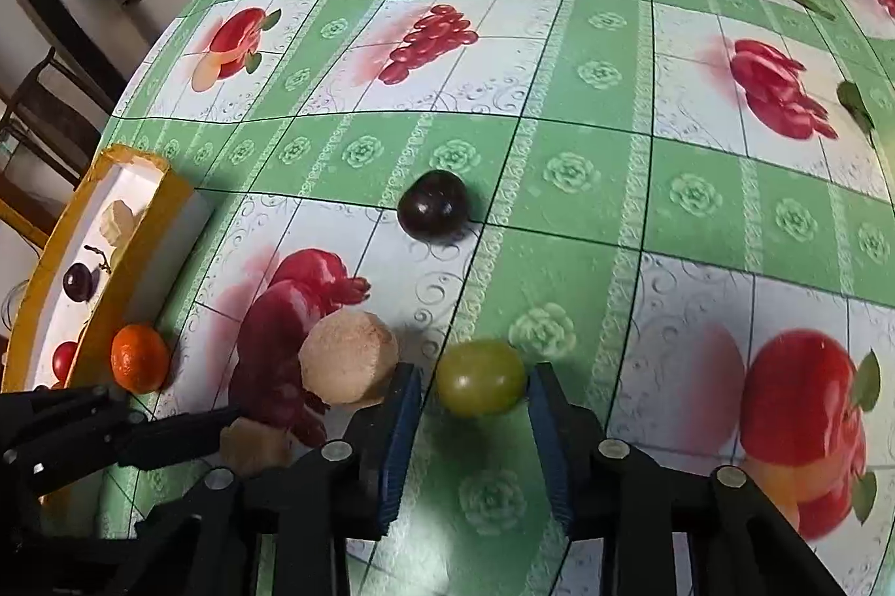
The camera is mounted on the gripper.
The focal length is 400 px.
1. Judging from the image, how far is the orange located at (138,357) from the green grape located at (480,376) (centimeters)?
16.6
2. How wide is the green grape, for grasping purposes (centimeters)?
2.8
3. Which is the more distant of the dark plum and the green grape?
dark plum
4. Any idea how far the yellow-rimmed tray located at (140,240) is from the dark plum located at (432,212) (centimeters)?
15.7
